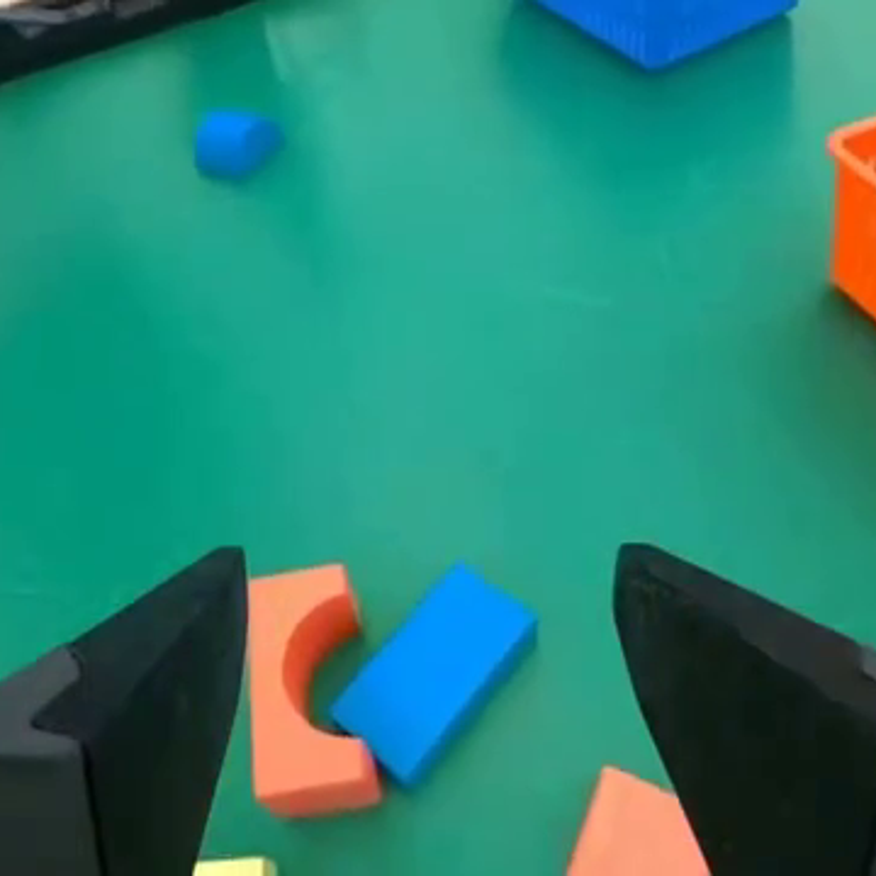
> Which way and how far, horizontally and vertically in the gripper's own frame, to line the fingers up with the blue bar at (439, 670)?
right: 1.3 centimeters, then down: 8.0 centimeters
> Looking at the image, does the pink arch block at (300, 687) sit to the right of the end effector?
nope
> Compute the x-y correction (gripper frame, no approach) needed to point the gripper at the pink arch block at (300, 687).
left: 2.6 centimeters, then down: 8.8 centimeters
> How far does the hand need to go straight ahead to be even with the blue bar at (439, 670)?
8.7 centimeters
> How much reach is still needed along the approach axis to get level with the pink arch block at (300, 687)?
8.9 centimeters
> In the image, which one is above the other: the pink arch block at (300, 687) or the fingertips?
the fingertips
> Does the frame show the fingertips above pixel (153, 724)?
yep
